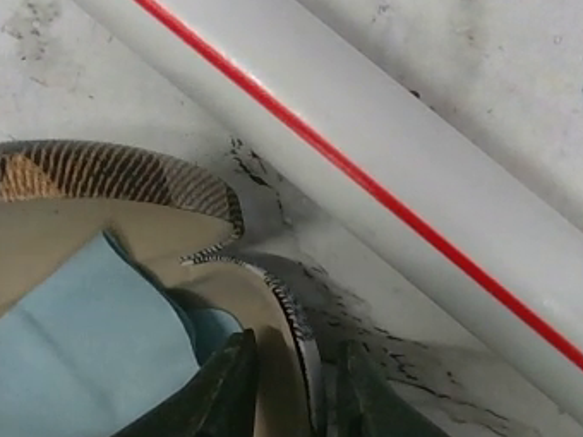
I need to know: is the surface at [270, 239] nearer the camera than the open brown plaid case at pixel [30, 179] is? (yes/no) no
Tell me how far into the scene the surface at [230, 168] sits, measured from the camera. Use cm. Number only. 15.0
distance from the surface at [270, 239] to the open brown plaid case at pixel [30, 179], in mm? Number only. 55
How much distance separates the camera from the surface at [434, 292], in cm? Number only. 11.2
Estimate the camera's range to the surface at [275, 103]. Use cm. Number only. 11.0
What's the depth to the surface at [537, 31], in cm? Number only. 11.7
